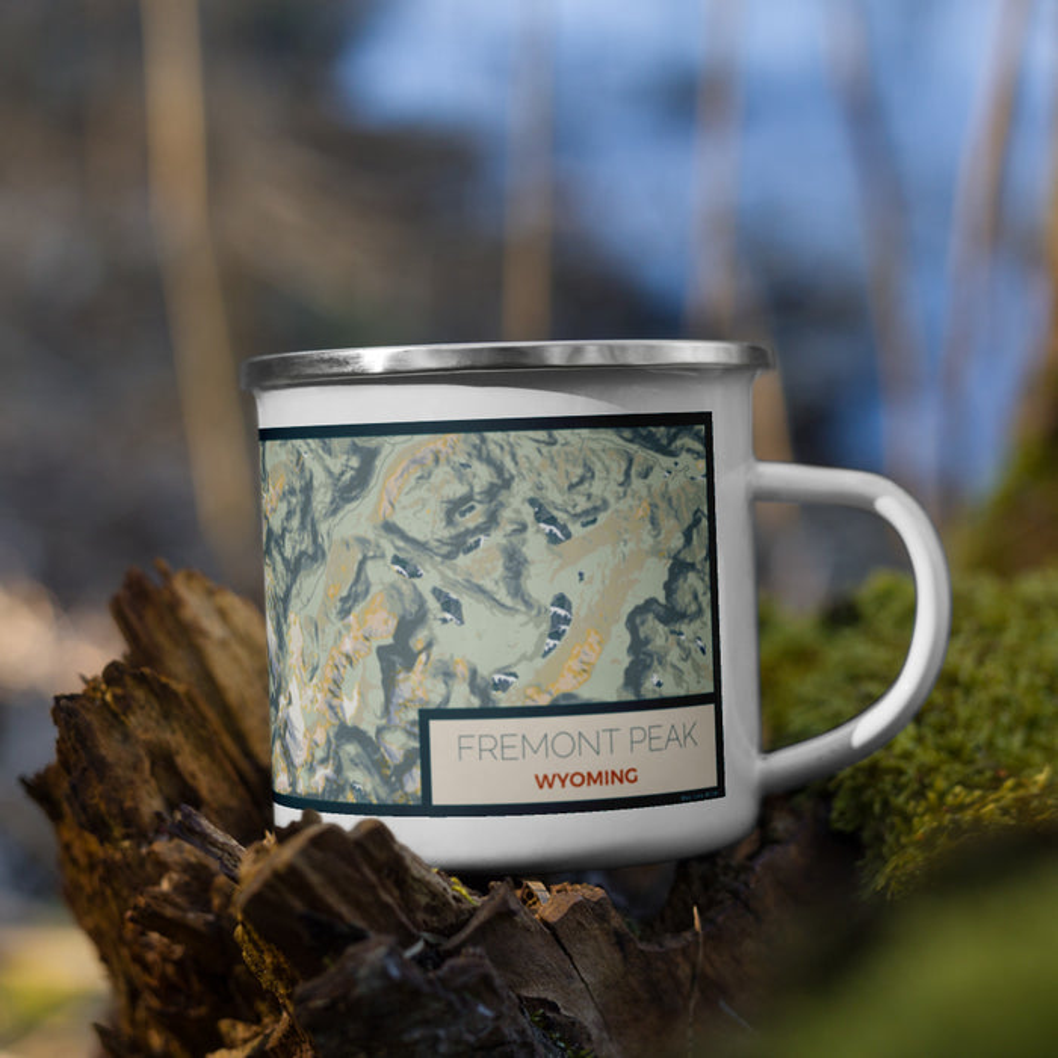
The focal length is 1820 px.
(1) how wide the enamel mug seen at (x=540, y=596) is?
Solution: 8.6 centimeters
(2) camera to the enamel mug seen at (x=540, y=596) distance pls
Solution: 28.6 centimeters
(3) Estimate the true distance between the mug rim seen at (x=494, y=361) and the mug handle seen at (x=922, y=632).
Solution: 8.9 centimeters
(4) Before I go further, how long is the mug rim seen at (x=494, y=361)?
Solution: 8.3 centimeters
